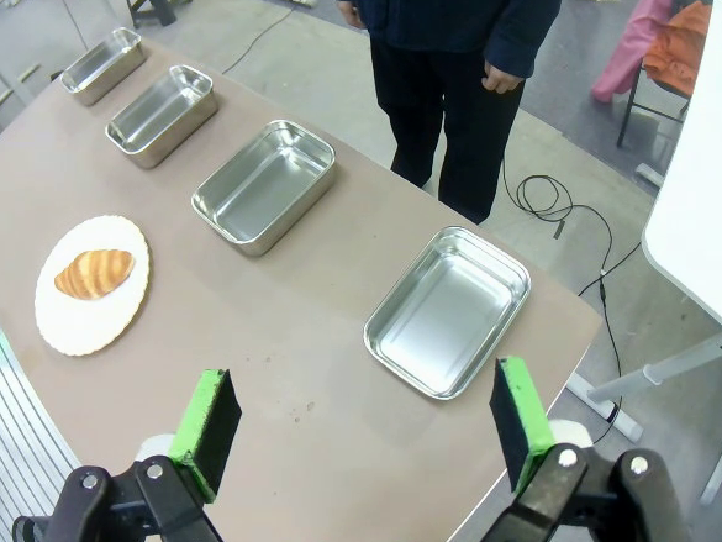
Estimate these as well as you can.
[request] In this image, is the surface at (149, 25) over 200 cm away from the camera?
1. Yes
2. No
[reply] 1
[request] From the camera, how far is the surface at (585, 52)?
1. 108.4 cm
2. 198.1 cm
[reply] 2
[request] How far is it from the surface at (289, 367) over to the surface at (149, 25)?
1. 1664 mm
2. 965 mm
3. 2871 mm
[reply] 3
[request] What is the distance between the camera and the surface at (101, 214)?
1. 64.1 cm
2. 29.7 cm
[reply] 1
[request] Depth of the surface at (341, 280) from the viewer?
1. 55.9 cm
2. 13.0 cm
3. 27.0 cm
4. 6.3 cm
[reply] 1
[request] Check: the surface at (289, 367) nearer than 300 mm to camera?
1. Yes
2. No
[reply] 2
